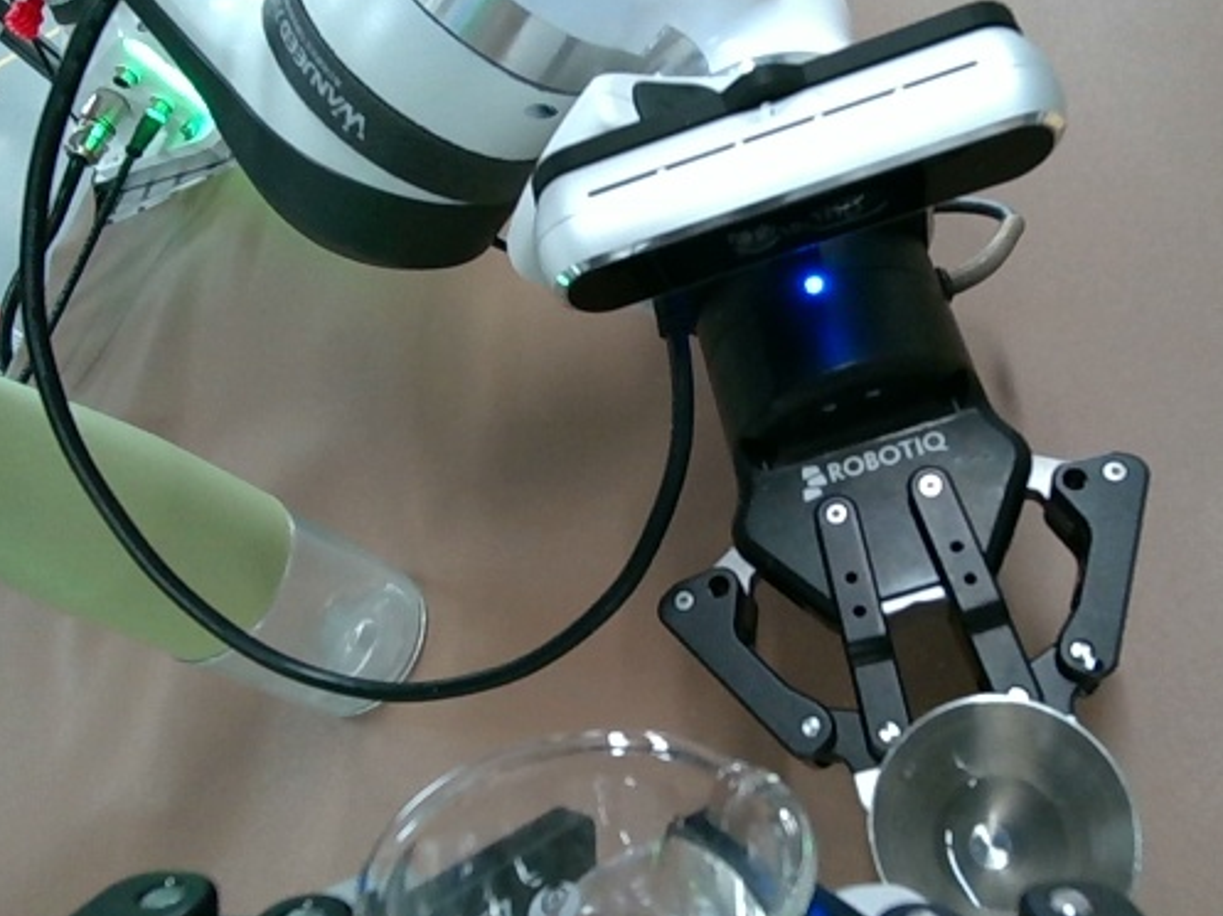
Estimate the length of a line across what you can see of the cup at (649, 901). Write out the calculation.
Real size ≈ 5.1 cm
Edges: (358, 901), (808, 901)
Apparent size = 808 - 358 = 450 px
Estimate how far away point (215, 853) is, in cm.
42.3
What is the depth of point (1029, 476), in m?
0.243
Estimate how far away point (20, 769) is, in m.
0.504
